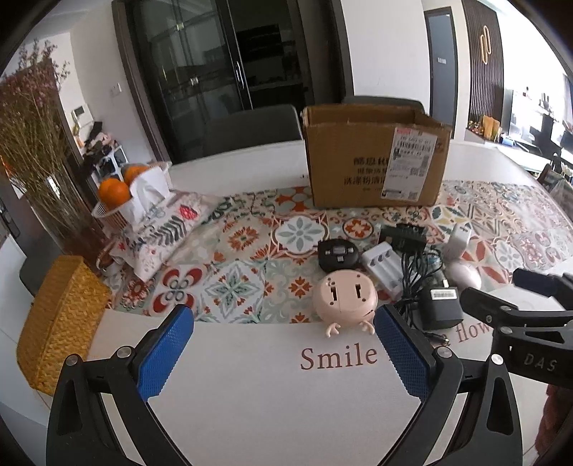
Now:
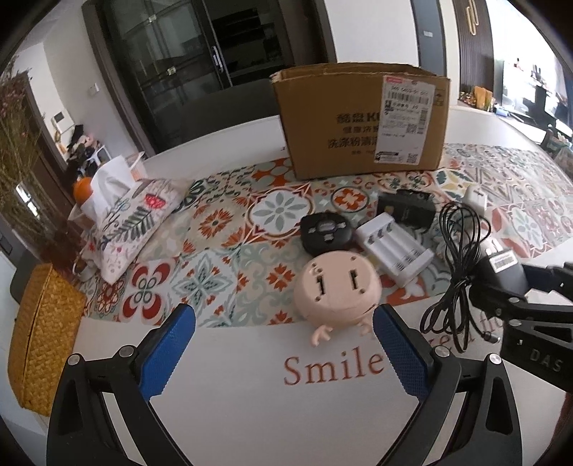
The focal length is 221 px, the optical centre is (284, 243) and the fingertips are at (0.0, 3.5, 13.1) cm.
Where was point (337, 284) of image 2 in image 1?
[346, 293]
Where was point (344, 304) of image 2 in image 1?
[350, 308]
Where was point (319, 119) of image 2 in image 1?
[339, 161]
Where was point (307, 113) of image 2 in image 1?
[330, 155]
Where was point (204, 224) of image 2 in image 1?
[233, 238]
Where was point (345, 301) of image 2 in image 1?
[351, 306]
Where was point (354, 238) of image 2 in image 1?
[359, 261]
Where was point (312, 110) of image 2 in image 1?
[334, 153]
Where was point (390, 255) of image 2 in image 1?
[386, 275]
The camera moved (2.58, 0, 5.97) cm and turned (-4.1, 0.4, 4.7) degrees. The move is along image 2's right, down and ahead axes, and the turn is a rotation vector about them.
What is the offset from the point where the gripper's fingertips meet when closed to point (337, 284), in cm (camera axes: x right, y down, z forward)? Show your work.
Match in image 1: (346, 293)
Lens distortion: too large to triangulate
Depth by eye ~ 16.3 cm
Right of the camera ~ 4.1 cm
Down from the camera ~ 3.1 cm
From the fingertips = (right, down, depth) - fingertips = (4.1, 3.1, 16.3) - (0.0, 3.5, 13.1) = (4.1, -0.4, 3.2) cm
Between the fingers? no
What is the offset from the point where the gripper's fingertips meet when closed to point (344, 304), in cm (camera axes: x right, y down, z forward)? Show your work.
Match in image 1: (350, 308)
Lens distortion: small
With the camera's turn undone = (350, 308) rotated by (4.1, -0.4, -4.7) degrees = (352, 286)
Disparity in y = 286 - 304 = -18 px
Pixels from centre = 286 - 243 = 43 px
Depth = (focal length * move down - pixels from centre * move ahead) / disparity = (221 * 0 - 43 * 5.97) / (-18) = (0 - 256.71) / (-18) = -256.71 / (-18) = 14.3 cm
Right of the camera ~ 4.1 cm
Down from the camera ~ 4.2 cm
From the fingertips = (right, down, depth) - fingertips = (4.1, 4.2, 14.3) - (0.0, 3.5, 13.1) = (4.1, 0.7, 1.2) cm
Between the fingers? maybe
